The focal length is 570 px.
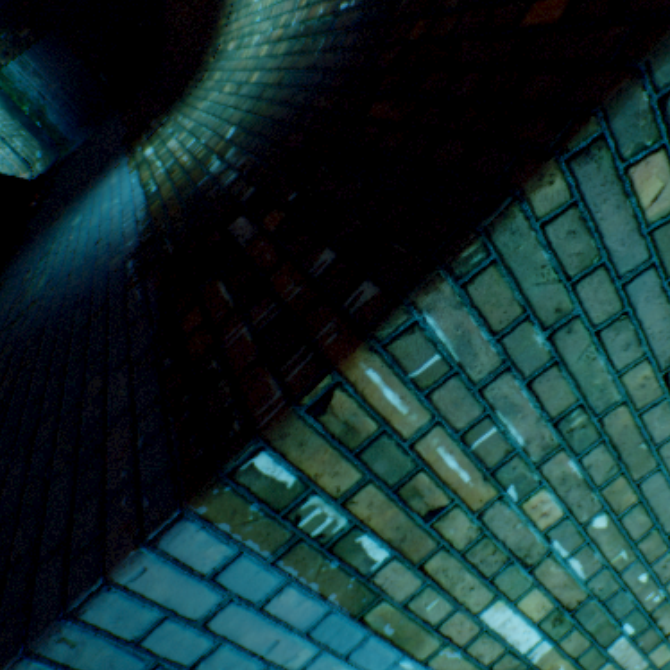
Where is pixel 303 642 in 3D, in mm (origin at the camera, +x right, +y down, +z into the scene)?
(-62, 698, 1349)

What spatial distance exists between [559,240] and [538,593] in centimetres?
105

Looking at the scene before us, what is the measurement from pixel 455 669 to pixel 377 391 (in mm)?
980

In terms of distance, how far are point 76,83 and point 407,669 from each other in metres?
15.1

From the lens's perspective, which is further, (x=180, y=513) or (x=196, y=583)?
(x=196, y=583)

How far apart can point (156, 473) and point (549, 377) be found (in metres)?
0.85

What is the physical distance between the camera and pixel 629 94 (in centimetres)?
91

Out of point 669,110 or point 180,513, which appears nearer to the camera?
point 669,110

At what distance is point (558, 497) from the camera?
1.40 m

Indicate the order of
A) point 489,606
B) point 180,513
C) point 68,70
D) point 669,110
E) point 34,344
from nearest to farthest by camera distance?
point 669,110, point 180,513, point 489,606, point 34,344, point 68,70

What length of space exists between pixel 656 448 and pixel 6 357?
9.01 ft

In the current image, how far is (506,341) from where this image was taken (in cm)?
114

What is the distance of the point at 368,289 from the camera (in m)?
1.17

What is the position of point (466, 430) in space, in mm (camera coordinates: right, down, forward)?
(291, 208, 1224)

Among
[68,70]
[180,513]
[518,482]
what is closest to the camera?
[180,513]

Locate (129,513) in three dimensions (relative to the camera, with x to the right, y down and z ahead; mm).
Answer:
(-396, 353, 1222)

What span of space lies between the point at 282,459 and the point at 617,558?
112 centimetres

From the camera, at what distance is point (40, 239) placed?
521cm

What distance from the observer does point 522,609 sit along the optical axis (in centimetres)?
157

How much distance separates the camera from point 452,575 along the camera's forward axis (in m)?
1.42

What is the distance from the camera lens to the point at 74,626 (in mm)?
1138

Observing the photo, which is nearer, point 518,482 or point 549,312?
point 549,312

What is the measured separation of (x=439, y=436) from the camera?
1.21 m
